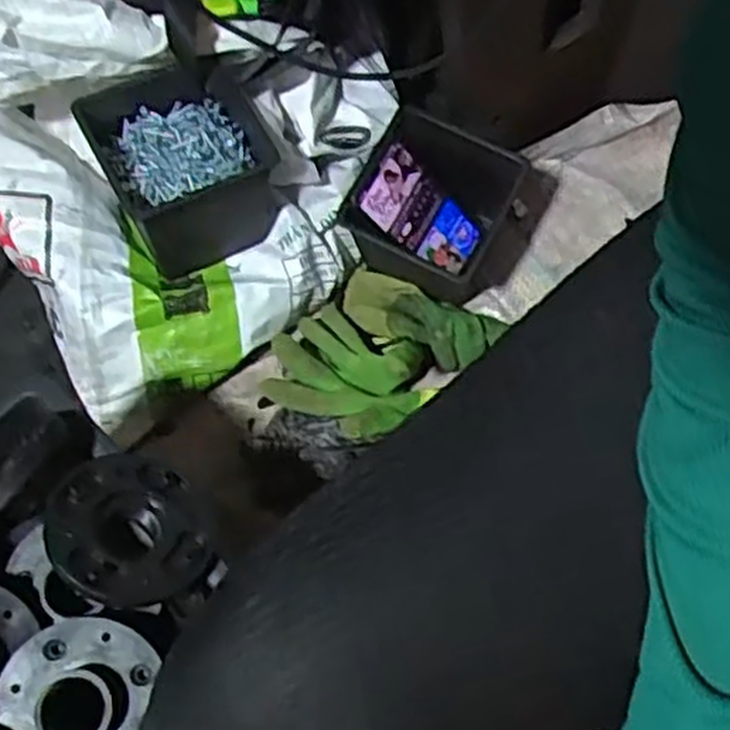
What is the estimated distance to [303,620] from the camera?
13.02 inches

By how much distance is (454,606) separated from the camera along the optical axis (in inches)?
13.53

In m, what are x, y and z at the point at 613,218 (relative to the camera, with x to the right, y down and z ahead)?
(0.248, -0.146, 0.884)

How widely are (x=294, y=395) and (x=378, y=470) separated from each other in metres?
0.423

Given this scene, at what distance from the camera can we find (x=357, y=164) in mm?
814

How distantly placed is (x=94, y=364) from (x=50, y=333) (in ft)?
0.246

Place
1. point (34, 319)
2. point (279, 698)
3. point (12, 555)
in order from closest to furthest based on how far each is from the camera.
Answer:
1. point (279, 698)
2. point (12, 555)
3. point (34, 319)

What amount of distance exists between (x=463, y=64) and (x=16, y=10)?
14.79 inches

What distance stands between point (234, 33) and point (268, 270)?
0.202 metres

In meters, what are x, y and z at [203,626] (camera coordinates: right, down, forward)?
(-0.066, 0.106, 0.360)

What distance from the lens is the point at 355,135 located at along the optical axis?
795 mm

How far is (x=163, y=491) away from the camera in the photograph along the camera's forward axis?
1.831ft

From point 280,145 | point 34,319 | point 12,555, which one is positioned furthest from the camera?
point 34,319

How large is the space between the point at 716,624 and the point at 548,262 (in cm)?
57.8

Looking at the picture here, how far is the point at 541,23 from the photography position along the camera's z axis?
80.6 cm

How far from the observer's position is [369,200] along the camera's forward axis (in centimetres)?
75.9

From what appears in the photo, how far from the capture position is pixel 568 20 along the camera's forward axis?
81.7 cm

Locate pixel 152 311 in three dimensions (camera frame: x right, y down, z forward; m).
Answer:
(-0.185, -0.046, 0.775)

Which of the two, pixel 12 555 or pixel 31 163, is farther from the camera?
pixel 31 163

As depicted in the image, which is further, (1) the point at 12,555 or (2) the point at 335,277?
(2) the point at 335,277

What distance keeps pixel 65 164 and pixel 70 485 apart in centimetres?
38.9

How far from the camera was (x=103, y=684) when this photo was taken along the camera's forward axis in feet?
1.599

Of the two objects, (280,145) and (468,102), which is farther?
(468,102)
